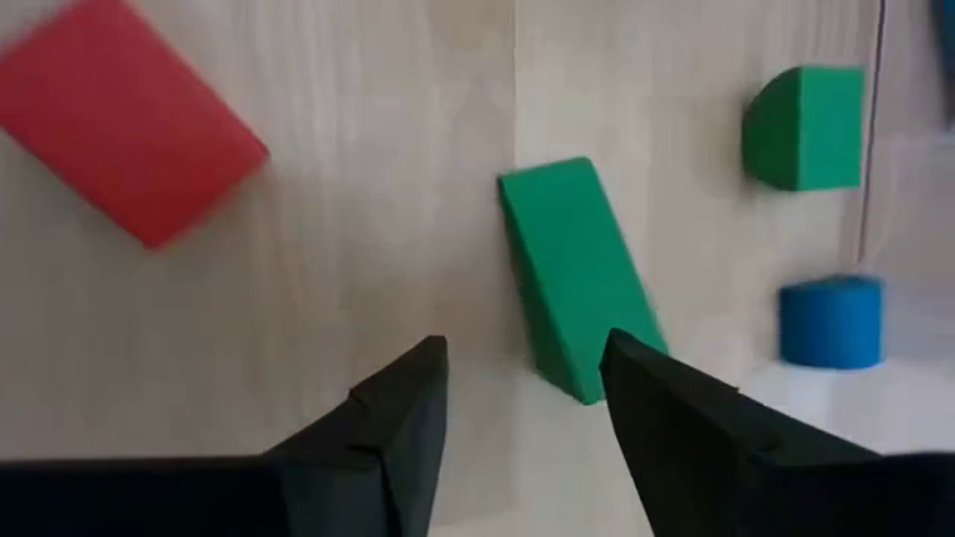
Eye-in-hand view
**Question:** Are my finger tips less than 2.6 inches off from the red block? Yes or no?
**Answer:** no

